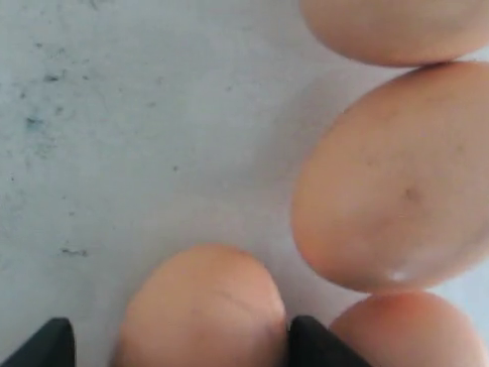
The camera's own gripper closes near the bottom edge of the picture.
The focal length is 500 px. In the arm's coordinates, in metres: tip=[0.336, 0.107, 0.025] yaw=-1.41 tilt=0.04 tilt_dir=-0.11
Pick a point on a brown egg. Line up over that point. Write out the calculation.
Brown egg: pixel (412, 335)
Going straight down, the gripper lands at: (185, 352)
Offset right in the image ≈ 0.048 m
Offset up in the image ≈ 0.011 m
Image right, in the arm's axes = (cos(yaw), sin(yaw)) = (cos(-1.41), sin(-1.41)) = (0.160, -0.987)
Image up, in the arm's axes = (-sin(yaw), cos(yaw)) = (0.987, 0.160)
Move = offset right * image right + offset up * image up = 0.048 * (0.160, -0.987) + 0.011 * (0.987, 0.160) = (0.019, -0.046) m
Goal = tip + move = (0.336, 0.107) + (0.019, -0.046) = (0.355, 0.061) m
Length of the move = sqrt(0.019^2 + (-0.046)^2) = 0.050 m
Lined up before the move (within 0.02 m)? 0.050 >= 0.02, so no
